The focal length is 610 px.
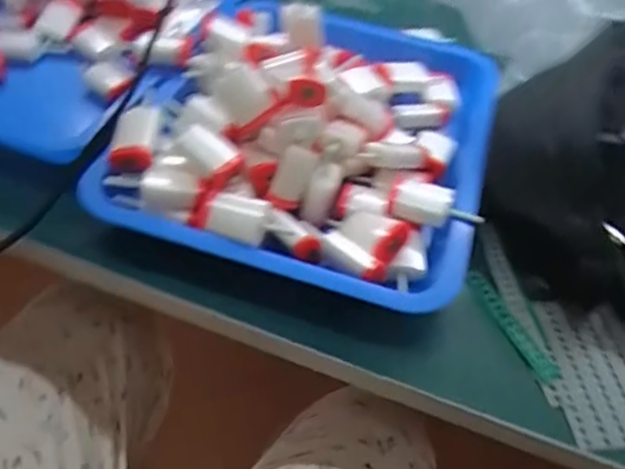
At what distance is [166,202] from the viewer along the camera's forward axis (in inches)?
16.43

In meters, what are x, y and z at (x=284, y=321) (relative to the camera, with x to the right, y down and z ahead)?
(-0.019, 0.059, 0.413)

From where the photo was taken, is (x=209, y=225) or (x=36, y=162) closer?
(x=209, y=225)

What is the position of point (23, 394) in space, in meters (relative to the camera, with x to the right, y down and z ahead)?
(-0.231, 0.128, 0.480)

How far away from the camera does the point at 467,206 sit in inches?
17.36

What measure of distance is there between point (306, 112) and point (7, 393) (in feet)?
1.055

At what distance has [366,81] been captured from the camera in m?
0.561

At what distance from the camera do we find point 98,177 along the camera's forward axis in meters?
0.426

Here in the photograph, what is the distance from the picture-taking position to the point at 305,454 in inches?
17.63

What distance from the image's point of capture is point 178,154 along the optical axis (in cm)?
43.8

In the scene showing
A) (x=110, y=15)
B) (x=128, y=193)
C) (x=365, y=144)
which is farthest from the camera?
(x=110, y=15)

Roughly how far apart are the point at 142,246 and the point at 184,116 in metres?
0.113

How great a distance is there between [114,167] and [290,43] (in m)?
0.203

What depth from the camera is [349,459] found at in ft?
1.429

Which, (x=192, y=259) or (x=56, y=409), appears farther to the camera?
(x=56, y=409)

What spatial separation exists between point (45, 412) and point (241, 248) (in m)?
0.234

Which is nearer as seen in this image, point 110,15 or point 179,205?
point 179,205

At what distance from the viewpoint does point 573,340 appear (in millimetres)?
407

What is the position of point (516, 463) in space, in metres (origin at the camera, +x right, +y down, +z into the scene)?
(0.306, 0.344, 0.916)

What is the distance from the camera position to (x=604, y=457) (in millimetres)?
352

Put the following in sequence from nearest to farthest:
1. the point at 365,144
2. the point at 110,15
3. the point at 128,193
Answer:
the point at 128,193 → the point at 365,144 → the point at 110,15

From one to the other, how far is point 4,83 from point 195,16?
0.197 m

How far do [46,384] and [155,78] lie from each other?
10.65 inches
